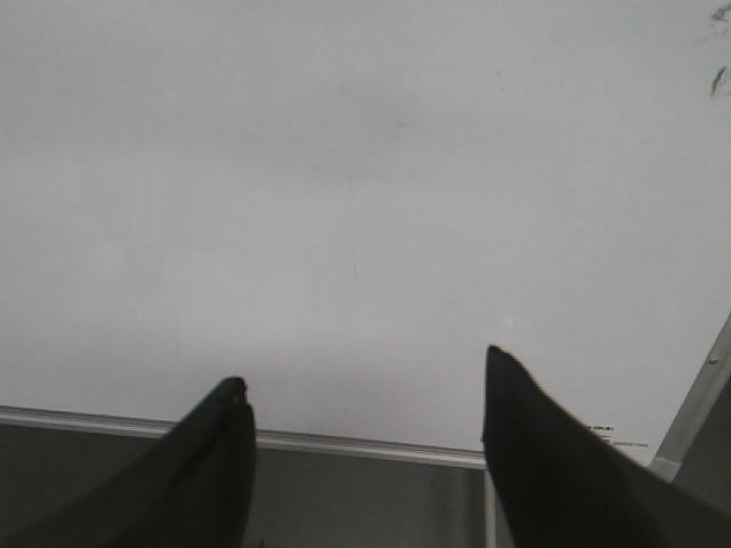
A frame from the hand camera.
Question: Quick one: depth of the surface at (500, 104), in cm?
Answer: approximately 29.4 centimeters

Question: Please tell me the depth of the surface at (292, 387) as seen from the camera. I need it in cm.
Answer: approximately 40.1 centimeters

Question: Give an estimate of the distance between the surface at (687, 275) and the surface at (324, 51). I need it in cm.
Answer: approximately 24.8 centimeters

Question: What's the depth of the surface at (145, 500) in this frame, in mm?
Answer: approximately 71 millimeters

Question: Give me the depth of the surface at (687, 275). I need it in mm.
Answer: approximately 340 millimeters

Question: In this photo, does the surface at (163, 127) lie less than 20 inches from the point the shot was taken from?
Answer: yes

